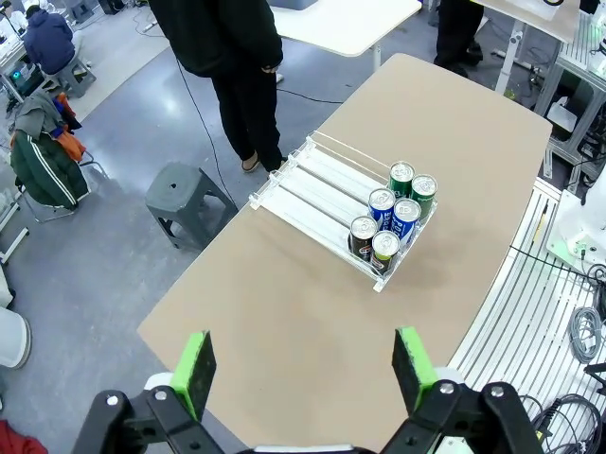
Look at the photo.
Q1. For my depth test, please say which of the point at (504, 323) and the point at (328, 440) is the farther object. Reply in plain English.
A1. The point at (504, 323) is farther.

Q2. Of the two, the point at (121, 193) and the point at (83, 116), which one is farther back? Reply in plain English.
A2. The point at (83, 116).

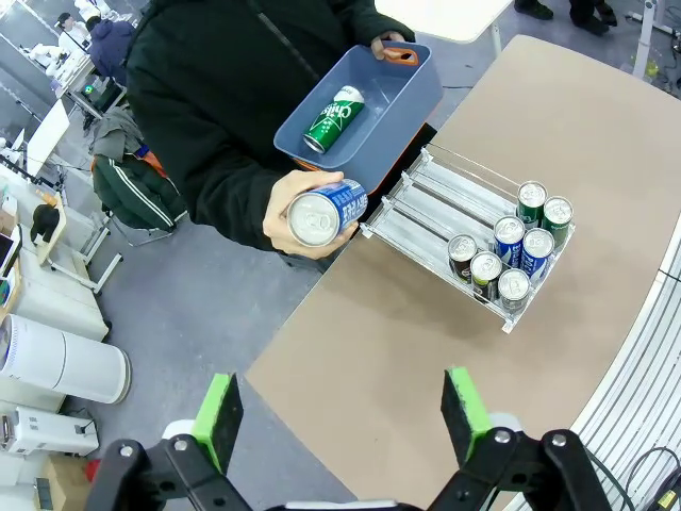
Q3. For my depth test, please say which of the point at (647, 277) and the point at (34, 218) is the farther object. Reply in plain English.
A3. The point at (34, 218) is farther.

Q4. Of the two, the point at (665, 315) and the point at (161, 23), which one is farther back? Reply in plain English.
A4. The point at (665, 315).

